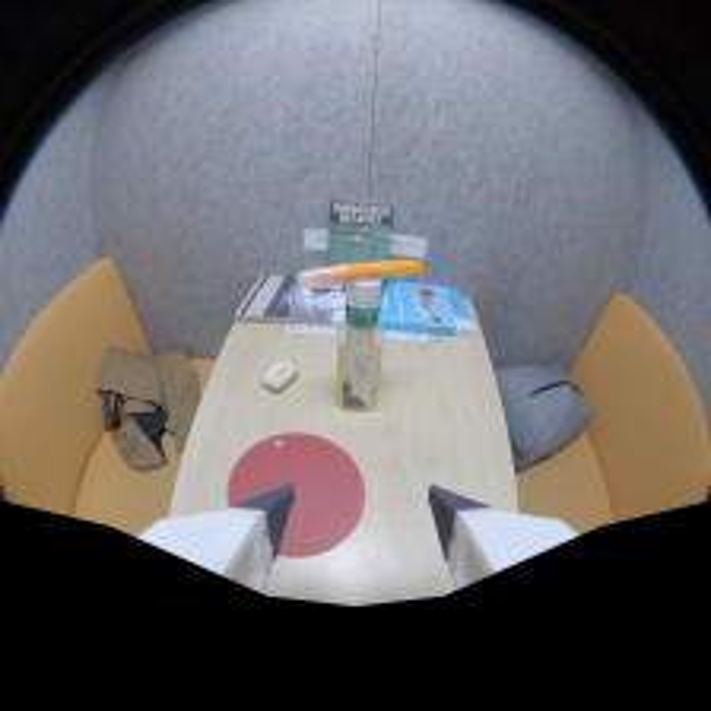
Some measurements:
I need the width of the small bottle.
5.4 cm wide.
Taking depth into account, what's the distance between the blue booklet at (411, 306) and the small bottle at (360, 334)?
Approximately 31.5 cm.
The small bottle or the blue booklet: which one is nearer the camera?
the small bottle
